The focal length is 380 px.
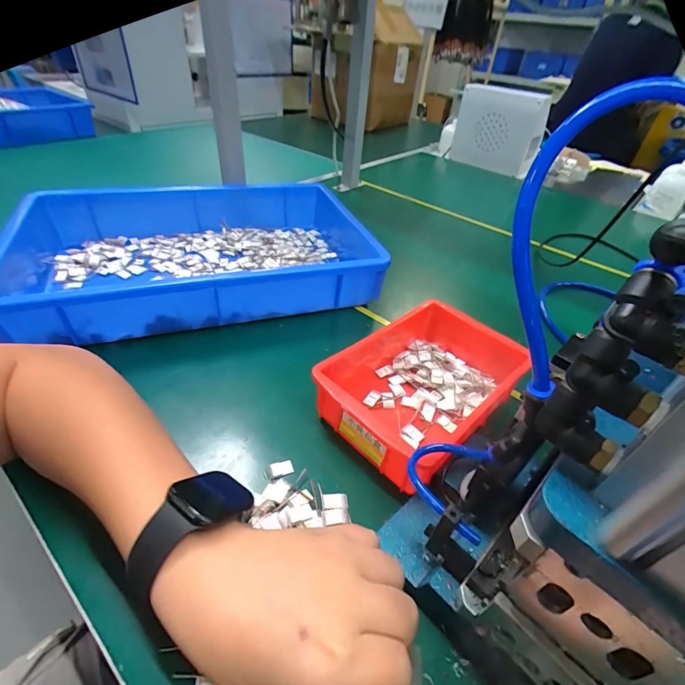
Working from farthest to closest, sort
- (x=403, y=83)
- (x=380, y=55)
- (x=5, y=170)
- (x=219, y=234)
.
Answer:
(x=403, y=83) → (x=380, y=55) → (x=5, y=170) → (x=219, y=234)

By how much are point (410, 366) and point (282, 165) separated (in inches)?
35.93

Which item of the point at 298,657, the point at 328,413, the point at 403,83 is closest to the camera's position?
the point at 298,657

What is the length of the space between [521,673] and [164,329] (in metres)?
0.427

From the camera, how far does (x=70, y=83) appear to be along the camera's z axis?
97.3cm

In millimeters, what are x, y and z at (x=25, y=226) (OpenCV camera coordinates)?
(-458, -167, 545)

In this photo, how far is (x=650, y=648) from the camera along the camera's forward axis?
0.460ft

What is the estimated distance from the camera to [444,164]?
3.946ft

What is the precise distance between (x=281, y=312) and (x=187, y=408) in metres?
0.164

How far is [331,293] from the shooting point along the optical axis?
0.478 m

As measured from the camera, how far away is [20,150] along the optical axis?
0.794 metres

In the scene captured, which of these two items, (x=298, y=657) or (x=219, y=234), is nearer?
(x=298, y=657)

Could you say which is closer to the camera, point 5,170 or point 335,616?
point 335,616

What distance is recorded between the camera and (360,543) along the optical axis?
0.232 meters

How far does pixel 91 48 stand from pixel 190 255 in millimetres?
669

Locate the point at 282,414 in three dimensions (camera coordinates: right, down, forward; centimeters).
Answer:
(-6.4, 7.6, 40.1)

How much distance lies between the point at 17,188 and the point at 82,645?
2.880ft

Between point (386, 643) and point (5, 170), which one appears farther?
point (5, 170)

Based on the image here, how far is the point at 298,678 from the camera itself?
0.560 ft

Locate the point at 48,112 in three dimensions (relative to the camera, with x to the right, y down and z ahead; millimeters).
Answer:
(-608, -475, 781)

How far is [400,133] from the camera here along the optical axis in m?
1.537

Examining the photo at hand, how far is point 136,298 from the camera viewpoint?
14.92 inches

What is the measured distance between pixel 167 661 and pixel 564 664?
0.217m
